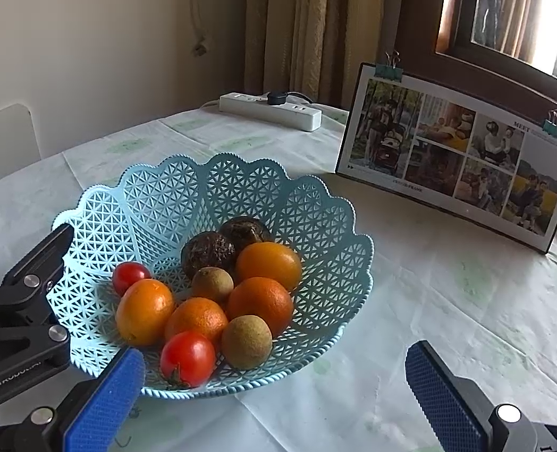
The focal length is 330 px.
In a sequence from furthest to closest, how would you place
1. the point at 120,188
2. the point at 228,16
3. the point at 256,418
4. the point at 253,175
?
the point at 228,16 > the point at 253,175 > the point at 120,188 > the point at 256,418

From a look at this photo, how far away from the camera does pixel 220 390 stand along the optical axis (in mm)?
117

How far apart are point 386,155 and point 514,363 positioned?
26.6 centimetres

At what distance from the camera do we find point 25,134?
563 millimetres

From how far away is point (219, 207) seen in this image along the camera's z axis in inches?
11.21

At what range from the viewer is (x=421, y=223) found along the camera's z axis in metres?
0.330

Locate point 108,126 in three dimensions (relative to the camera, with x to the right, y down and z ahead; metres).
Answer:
(-0.427, -0.259, 0.724)

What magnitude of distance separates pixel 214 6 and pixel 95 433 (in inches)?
37.48

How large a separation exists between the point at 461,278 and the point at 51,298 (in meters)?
0.322

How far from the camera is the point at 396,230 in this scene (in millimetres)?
314

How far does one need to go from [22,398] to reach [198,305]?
0.459ft

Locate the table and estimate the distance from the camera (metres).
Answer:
[463, 327], 0.218 metres

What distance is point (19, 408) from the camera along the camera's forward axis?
13.2cm

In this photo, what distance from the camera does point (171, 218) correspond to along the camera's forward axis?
273 millimetres

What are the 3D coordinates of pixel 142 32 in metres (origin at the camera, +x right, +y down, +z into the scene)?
(-0.330, -0.487, 0.659)

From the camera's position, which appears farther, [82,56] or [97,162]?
[82,56]

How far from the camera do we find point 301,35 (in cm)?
72.3

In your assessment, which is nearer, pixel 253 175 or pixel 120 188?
pixel 120 188
